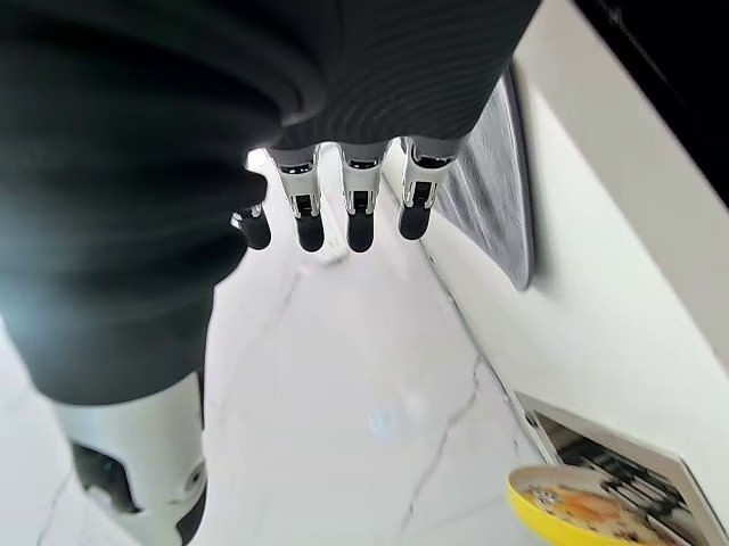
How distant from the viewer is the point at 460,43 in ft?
0.23

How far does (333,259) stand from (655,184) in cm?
69.0

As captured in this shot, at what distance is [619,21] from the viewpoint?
0.500ft

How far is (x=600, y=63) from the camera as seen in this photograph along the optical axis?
0.16 meters

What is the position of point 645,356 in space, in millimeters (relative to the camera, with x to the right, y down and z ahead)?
(186, 41, 224)

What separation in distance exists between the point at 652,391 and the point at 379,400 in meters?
0.56

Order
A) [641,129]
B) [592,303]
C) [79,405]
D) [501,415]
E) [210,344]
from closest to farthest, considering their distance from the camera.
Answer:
[79,405] → [641,129] → [592,303] → [501,415] → [210,344]

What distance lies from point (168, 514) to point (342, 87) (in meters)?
0.10

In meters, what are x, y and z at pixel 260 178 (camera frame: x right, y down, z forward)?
(-0.018, -0.024, 0.076)

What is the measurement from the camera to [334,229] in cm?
82.0

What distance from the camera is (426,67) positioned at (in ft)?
0.24

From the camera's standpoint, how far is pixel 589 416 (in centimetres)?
34.1

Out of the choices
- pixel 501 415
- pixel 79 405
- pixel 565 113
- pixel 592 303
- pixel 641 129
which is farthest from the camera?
pixel 501 415

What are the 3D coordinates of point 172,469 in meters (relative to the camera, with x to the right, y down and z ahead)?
(-0.034, 0.035, 0.071)

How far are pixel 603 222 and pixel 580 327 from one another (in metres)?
0.11

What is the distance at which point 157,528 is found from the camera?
76 millimetres

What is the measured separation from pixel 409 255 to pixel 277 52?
2.460 feet

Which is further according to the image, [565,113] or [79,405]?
[565,113]

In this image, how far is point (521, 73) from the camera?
21.0 cm

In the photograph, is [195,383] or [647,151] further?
[647,151]

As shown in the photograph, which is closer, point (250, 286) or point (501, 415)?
point (501, 415)

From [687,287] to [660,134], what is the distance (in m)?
0.07

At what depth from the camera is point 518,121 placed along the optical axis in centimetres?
22.4
